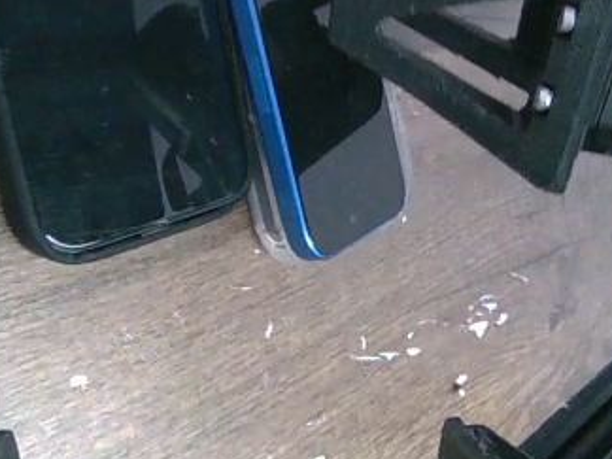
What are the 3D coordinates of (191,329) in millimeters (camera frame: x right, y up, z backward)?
(-33, -29, -215)

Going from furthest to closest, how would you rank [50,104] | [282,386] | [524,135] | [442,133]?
[442,133] > [282,386] > [524,135] > [50,104]

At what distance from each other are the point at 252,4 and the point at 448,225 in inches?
5.59

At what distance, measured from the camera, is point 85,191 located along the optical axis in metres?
0.178

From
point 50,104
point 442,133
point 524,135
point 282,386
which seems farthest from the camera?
point 442,133

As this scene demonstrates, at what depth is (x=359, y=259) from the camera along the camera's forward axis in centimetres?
27.0

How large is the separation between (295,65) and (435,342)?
0.448ft

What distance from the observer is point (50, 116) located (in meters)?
0.170

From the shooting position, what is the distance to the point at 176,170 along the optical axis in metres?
0.197

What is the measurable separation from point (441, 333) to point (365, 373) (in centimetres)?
5.0

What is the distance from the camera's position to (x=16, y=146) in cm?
16.5

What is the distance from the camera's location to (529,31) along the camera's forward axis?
268 millimetres

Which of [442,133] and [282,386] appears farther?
[442,133]

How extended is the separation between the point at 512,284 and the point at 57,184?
0.787ft

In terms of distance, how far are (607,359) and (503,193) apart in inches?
5.61

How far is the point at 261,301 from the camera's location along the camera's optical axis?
235 millimetres

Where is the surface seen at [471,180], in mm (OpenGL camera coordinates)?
(70, 21, -328)

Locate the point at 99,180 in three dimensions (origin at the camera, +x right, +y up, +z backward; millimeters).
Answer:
(-52, 12, -181)

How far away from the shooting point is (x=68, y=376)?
0.608 feet

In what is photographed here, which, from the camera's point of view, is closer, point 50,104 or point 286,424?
point 50,104

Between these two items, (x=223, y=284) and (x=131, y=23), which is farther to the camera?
(x=223, y=284)

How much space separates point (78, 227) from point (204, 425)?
0.076 meters

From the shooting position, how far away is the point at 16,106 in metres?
0.164
